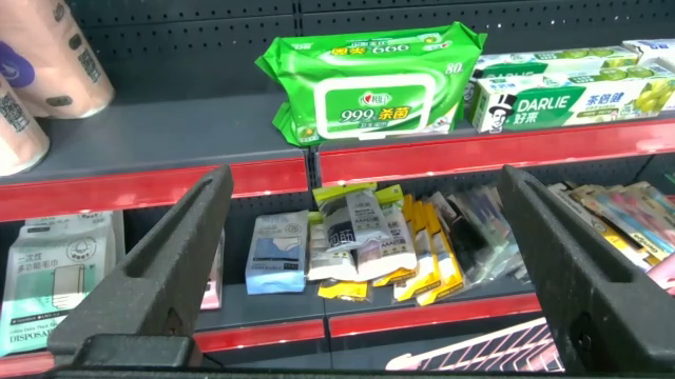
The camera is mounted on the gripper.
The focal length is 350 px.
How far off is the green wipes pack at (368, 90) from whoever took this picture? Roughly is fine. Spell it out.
thirteen inches
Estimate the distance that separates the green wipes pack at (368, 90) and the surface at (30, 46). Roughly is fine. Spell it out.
fifteen inches
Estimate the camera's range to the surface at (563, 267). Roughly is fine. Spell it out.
three inches
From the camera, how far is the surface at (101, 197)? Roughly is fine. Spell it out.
fourteen inches
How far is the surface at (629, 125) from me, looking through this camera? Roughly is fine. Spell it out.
seventeen inches
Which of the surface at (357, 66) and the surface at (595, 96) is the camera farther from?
the surface at (595, 96)
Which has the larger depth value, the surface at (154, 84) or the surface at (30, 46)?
the surface at (154, 84)
